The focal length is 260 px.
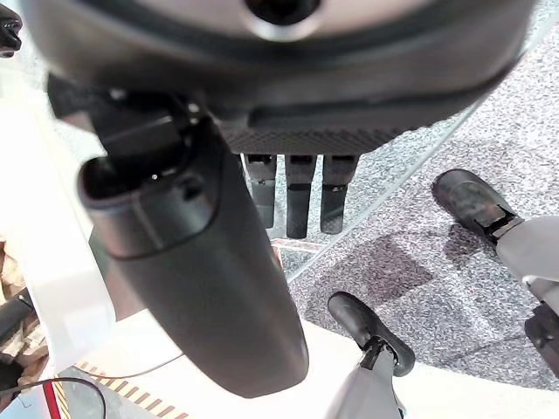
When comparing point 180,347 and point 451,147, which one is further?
point 451,147

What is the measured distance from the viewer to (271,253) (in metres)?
0.075

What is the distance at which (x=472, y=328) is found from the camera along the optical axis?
520 mm

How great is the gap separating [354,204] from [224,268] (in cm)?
55.1

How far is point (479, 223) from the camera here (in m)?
0.462

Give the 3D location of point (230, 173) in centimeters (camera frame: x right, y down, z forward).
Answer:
(-1.1, -1.0, 6.1)

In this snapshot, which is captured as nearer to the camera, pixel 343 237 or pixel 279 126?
pixel 279 126

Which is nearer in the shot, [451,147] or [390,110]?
[390,110]

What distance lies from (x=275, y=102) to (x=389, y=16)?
23 mm

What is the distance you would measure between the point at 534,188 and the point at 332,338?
1.637 feet

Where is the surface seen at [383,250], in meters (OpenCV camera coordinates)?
(0.227, 0.069, 0.561)

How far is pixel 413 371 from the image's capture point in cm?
56.6

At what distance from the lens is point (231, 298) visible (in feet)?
0.217

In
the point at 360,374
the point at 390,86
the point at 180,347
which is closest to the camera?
the point at 390,86

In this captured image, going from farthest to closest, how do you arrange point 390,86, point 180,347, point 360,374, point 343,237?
point 343,237 > point 360,374 > point 180,347 > point 390,86

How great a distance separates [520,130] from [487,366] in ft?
1.481

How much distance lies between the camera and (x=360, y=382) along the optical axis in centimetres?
39.6

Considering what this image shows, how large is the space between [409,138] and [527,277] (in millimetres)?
317

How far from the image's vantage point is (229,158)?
0.061 metres

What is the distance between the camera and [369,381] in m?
0.410

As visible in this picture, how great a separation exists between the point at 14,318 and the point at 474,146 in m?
0.740

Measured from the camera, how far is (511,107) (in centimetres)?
46.8

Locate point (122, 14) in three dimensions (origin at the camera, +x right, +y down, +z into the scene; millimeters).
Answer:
(-23, -30, 39)
